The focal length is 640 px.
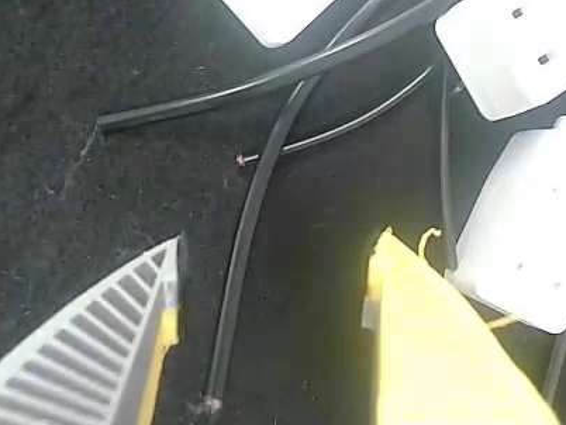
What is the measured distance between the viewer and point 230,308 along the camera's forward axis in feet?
0.564

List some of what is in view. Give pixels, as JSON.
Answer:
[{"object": "thin black cable", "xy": [244, 241]}]

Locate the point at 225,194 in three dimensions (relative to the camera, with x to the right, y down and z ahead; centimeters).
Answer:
(-1.5, -0.5, 16.8)

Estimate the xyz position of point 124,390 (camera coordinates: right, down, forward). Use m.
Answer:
(-0.022, 0.025, 0.090)

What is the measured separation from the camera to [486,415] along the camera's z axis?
3.39 inches

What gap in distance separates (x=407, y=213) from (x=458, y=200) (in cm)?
1.5

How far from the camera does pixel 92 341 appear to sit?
0.098 meters

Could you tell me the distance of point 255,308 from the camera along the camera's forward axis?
0.571 feet

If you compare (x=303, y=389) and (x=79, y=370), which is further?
(x=303, y=389)

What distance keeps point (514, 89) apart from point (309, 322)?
0.262ft

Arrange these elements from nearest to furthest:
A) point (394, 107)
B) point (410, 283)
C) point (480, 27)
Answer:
point (410, 283), point (480, 27), point (394, 107)

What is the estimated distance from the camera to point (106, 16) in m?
0.155

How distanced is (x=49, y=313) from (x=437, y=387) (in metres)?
0.109

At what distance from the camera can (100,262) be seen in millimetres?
164

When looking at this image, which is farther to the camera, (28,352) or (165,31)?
(165,31)

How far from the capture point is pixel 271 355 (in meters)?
0.177

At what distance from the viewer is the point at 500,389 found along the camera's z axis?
0.298ft

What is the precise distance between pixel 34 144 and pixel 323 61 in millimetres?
75
